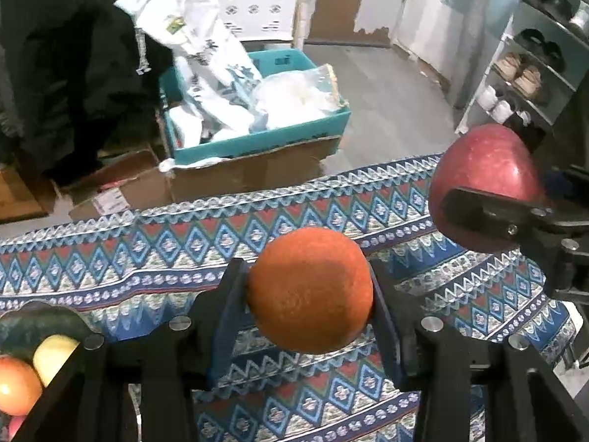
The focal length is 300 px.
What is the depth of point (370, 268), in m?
0.10
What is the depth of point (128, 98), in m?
0.51
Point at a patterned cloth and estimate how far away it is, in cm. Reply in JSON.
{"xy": [287, 423], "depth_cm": 23.0}
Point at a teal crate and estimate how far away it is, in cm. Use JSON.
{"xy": [271, 62], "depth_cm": 69.8}
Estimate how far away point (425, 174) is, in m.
0.47
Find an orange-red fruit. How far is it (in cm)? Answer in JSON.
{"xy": [310, 283], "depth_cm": 9.3}
